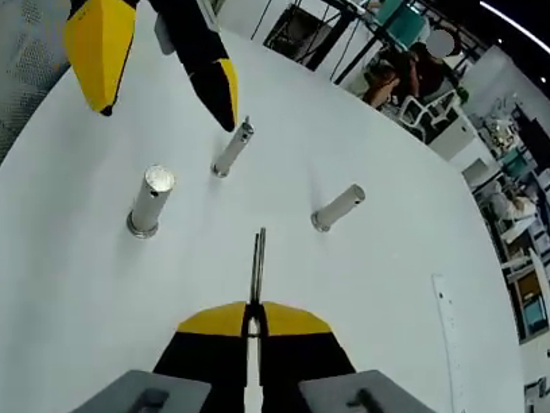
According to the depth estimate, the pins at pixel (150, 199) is 16.5 centimetres from the camera.
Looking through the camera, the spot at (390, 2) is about 138.0 centimetres away.
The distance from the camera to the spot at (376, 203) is 42.0 centimetres.
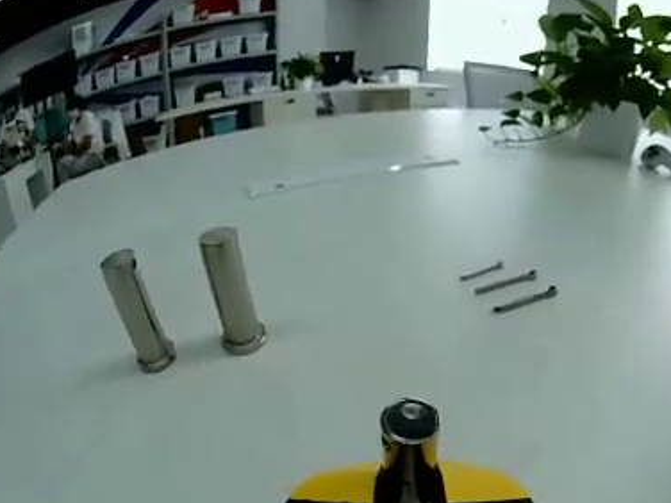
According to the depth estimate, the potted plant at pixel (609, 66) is 53.8 centimetres from the camera.
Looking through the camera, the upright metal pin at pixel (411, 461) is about 7.9 centimetres away.
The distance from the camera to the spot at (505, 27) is 268.2 centimetres.
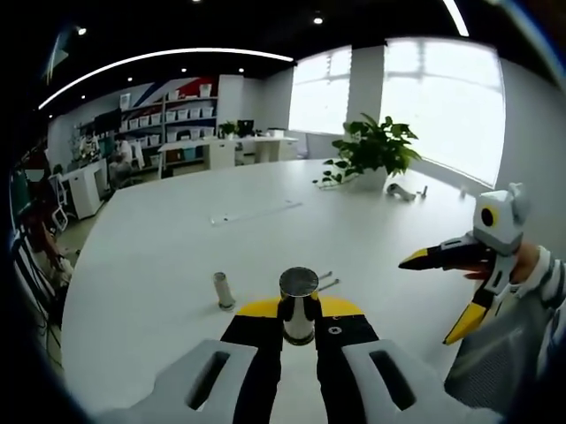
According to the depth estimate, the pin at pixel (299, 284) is 9.2 centimetres from the camera.
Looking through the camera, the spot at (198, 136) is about 411.2 centimetres away.
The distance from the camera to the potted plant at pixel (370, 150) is 73.9 centimetres.
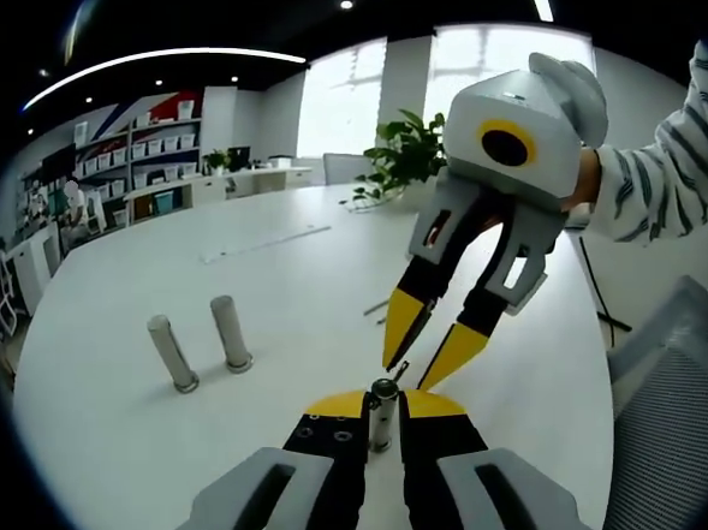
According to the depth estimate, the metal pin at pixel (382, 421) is 11.7 centimetres from the camera.
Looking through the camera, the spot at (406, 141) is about 79.4 centimetres away.
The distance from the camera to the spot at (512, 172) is 10.0 centimetres.
